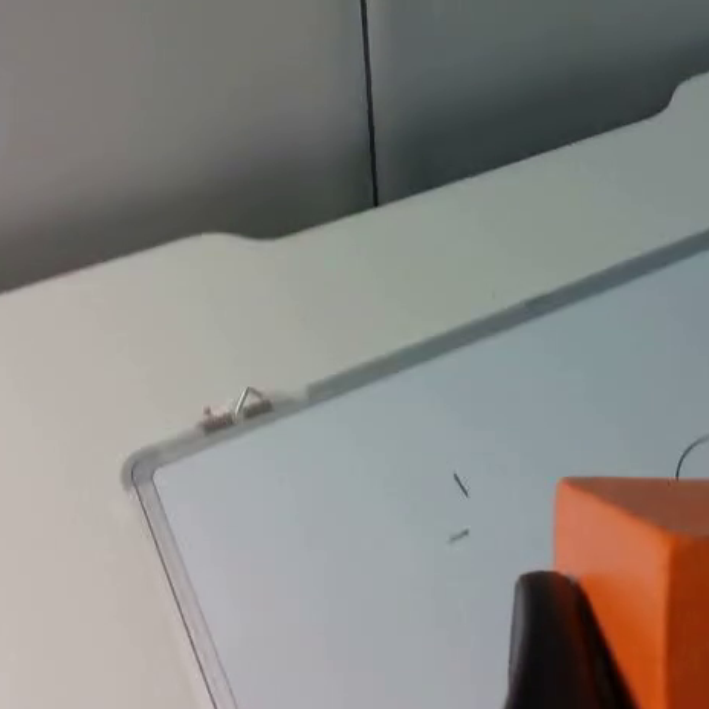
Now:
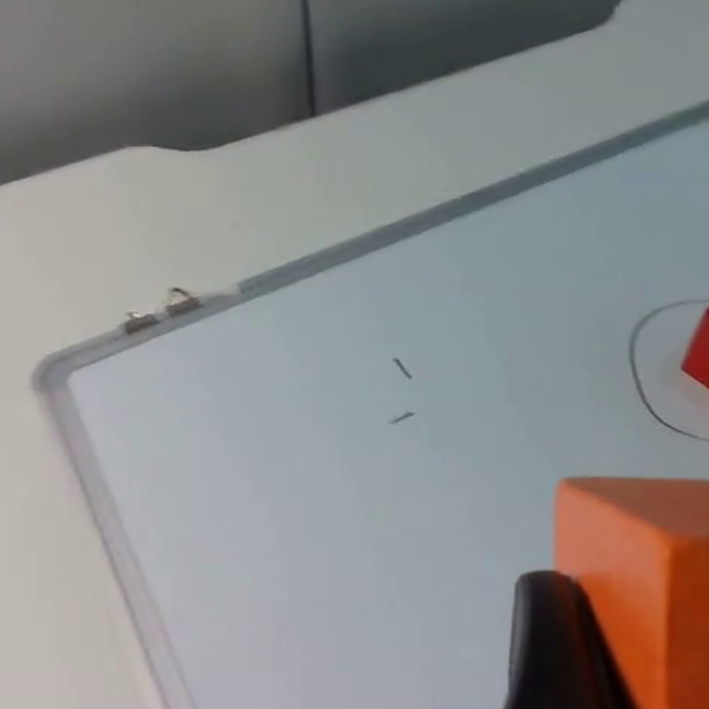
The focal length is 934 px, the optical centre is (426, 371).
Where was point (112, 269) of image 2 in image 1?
[191, 363]
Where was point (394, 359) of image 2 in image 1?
[454, 474]
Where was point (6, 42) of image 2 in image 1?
[98, 137]
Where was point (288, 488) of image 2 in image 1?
[350, 603]
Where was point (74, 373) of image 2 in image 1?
[158, 470]
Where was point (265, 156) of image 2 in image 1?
[334, 248]
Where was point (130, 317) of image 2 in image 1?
[208, 415]
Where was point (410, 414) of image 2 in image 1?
[465, 533]
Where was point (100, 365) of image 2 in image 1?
[180, 467]
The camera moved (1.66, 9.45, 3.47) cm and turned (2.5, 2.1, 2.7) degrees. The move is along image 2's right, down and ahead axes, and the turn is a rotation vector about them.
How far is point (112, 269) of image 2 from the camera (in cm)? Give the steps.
Match in image 1: (191, 363)
Lens distortion: small
With the camera's turn undone = (191, 363) rotated by (-2.5, -2.1, -2.7) degrees = (155, 416)
Shift in y = 416 − 269 = 147 px
Pixels from centre = 416 − 371 = 45 px
Depth = (focal length × move down − pixels from centre × move ahead) ÷ shift = (934 × 9.45 − 45 × 3.47) ÷ 147 = (8826.3 − 156.15) ÷ 147 = 8670.15 ÷ 147 = 59.0 cm
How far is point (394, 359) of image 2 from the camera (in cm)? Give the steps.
Match in image 1: (454, 474)
Lens distortion: small
With the camera's turn undone = (454, 474) rotated by (-2.5, -2.1, -2.7) degrees = (426, 515)
Shift in y = 515 − 359 = 156 px
Pixels from centre = 515 − 371 = 144 px
Depth = (focal length × move down − pixels from centre × move ahead) ÷ shift = (934 × 9.45 − 144 × 3.47) ÷ 156 = (8826.3 − 499.68) ÷ 156 = 8326.62 ÷ 156 = 53.4 cm
